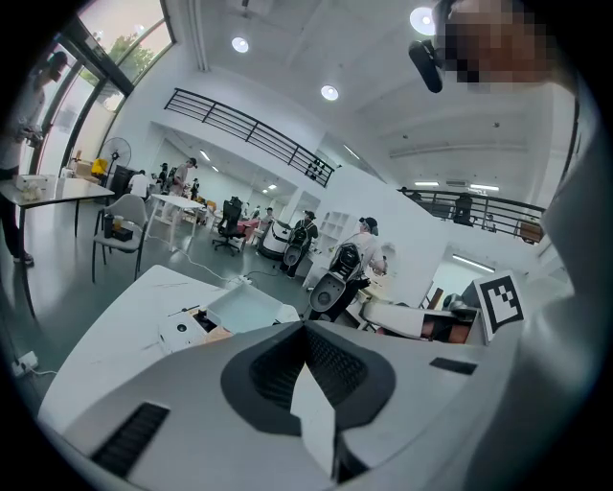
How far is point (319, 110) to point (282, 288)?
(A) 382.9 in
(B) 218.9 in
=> B
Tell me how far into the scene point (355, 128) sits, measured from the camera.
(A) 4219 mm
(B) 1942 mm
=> A
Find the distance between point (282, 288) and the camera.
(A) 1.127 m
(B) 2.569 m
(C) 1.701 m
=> B
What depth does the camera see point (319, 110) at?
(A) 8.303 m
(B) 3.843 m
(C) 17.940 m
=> B
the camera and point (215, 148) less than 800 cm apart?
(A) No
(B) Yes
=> B
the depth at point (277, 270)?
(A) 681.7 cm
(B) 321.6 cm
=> B
